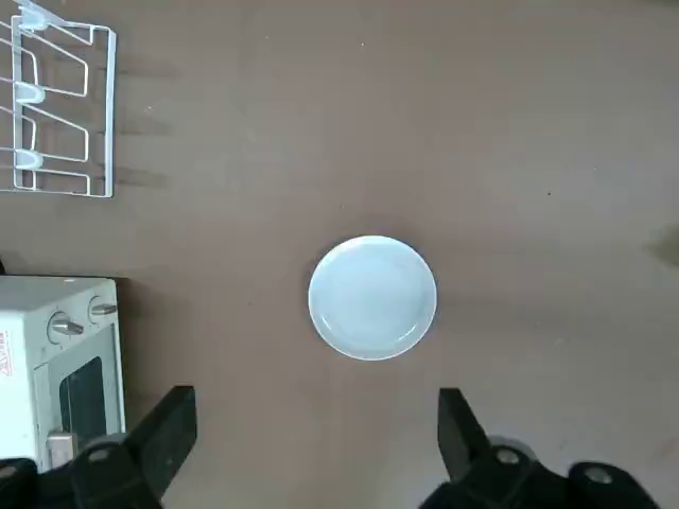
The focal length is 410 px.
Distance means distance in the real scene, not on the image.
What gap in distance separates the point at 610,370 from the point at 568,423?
0.347ft

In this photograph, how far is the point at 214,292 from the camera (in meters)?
0.613

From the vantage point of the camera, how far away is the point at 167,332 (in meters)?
0.622

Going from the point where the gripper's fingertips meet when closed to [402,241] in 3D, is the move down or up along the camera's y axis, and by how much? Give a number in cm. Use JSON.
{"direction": "up", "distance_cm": 7.9}

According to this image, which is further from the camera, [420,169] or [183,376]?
[183,376]

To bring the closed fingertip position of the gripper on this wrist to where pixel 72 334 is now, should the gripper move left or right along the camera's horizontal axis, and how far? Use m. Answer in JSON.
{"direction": "left", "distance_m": 0.305}

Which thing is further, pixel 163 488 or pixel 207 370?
pixel 207 370

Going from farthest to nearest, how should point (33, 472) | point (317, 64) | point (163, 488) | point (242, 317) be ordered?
point (242, 317) → point (317, 64) → point (163, 488) → point (33, 472)

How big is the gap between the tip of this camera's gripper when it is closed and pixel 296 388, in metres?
0.506

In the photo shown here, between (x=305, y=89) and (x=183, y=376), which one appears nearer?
(x=305, y=89)

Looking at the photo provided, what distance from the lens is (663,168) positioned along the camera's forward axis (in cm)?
58.3

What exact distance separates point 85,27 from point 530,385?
0.824m

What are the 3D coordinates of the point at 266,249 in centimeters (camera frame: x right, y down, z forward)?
(-10.9, -1.6, 60.3)

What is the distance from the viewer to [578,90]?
0.567 meters

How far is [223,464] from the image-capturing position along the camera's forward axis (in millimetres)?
657

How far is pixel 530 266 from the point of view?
0.606 m

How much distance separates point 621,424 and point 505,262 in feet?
1.075

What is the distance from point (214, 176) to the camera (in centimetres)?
58.7

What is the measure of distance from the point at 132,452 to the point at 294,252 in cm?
50.2

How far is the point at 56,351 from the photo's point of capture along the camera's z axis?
1.514 ft

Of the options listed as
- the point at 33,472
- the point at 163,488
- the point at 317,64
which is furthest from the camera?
the point at 317,64

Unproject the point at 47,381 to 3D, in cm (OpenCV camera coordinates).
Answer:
(-32.3, 13.3, 44.8)

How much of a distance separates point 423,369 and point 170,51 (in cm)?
58.6

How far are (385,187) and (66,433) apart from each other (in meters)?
0.494

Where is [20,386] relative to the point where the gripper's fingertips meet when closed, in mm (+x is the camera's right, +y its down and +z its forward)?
(-323, 80, 265)

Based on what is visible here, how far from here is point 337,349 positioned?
1.990 ft

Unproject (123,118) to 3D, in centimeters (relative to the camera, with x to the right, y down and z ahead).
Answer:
(-30.6, -20.1, 57.5)
